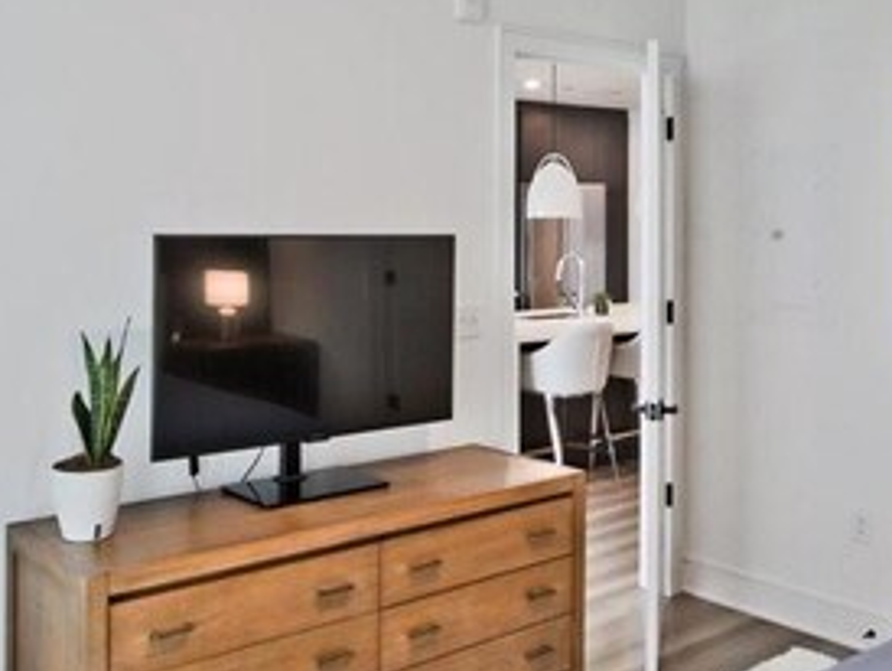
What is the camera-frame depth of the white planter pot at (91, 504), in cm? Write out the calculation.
Edge pixels: (82, 454), (82, 544)
Physical size across the line of sight ≈ 20.8 cm
Apparent size = 544 - 454 = 90 px
Focal length ≈ 1080 px
Depth = focal length * physical size / apparent size = 1080 * 20.8 / 90 = 249.6 cm
